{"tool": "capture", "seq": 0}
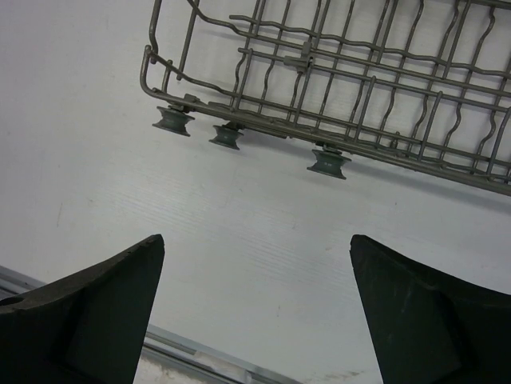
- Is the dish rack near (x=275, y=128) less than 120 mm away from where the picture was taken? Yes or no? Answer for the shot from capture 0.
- no
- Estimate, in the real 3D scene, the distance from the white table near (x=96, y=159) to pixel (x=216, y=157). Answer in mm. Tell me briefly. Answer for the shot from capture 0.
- About 139 mm.
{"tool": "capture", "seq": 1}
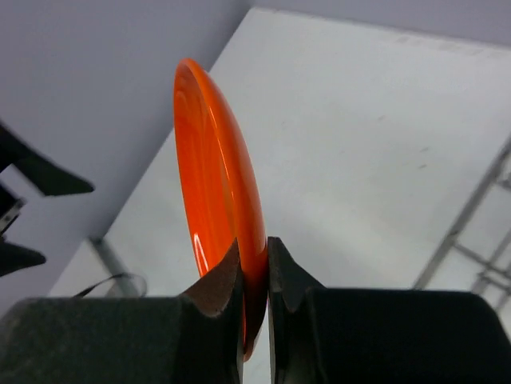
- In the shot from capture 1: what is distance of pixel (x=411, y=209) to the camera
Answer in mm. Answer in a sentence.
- The depth is 445 mm.
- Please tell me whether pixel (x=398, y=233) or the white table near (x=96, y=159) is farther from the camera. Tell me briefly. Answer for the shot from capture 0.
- The white table near (x=96, y=159).
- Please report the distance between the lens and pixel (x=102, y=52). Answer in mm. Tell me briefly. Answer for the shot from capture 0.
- Approximately 334 mm.
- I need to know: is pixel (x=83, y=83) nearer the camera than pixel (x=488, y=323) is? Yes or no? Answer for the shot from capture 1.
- no
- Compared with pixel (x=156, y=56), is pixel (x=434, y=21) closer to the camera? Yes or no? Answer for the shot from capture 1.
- yes
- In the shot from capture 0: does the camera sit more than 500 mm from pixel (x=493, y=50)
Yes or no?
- no
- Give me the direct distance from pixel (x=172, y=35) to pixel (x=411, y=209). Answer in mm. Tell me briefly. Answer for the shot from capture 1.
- roughly 638 mm
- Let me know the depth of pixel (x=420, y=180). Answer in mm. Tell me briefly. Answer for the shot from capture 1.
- About 450 mm.
